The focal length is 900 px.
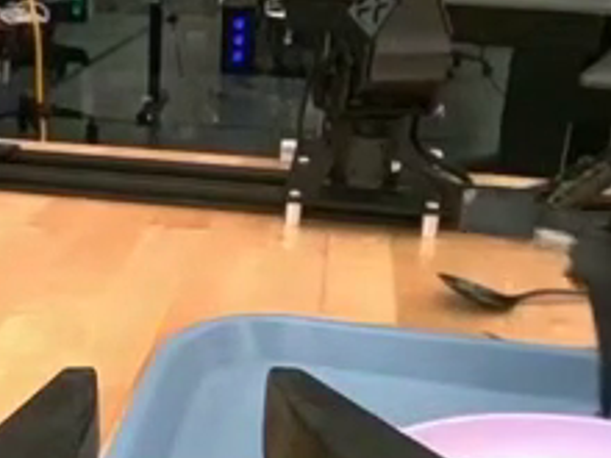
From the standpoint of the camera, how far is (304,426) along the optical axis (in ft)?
0.288

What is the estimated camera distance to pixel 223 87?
12.167ft

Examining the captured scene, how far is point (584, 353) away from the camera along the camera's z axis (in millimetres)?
518

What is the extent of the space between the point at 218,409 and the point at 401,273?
0.245m

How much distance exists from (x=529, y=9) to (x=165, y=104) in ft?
8.821

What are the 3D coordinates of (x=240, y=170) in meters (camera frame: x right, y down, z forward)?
(-0.064, -0.054, 0.843)

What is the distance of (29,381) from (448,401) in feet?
0.739

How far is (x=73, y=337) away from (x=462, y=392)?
0.224m

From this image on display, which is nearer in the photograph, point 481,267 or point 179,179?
point 481,267

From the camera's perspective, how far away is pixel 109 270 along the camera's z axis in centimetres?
63.9

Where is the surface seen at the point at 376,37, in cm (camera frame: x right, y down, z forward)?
(4.7, -14.0, 69.2)

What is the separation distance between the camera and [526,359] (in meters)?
0.515

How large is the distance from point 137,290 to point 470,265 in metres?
0.256

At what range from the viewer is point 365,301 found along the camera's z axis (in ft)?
2.054

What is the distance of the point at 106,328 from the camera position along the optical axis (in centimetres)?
55.0

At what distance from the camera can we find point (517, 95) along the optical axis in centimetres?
120.1

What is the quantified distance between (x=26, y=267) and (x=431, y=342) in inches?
11.50

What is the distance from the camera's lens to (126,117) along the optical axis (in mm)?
3697

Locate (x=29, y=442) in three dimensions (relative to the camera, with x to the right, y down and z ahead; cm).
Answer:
(-2.5, 2.0, 7.9)
